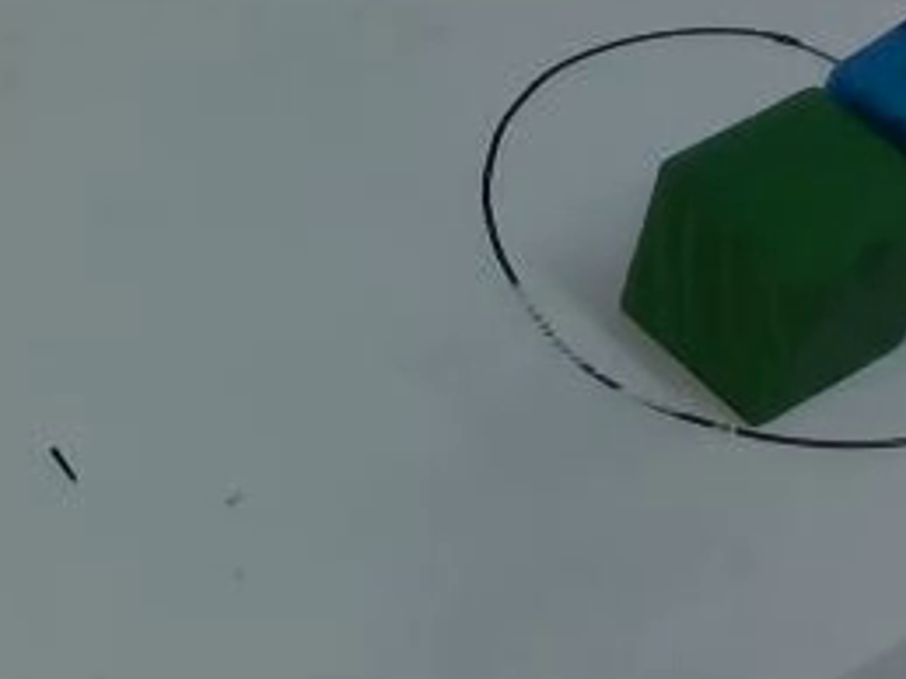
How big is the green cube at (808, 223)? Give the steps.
Physical size ≈ 6.7 cm
Edge pixels: (685, 361), (883, 140)
Size in the image = √((883 - 685)² + (361 - 140)²) = 297 px
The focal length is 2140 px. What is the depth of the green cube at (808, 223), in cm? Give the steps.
Distance = focal length · physical size / size in the image = 2140 · 6.7 / 297 = 48.3 cm
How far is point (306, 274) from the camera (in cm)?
54.4
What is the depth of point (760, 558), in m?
0.49
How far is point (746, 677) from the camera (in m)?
0.47
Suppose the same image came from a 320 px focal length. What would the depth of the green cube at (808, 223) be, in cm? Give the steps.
Distance = focal length · physical size / size in the image = 320 · 6.7 / 297 = 7.2 cm
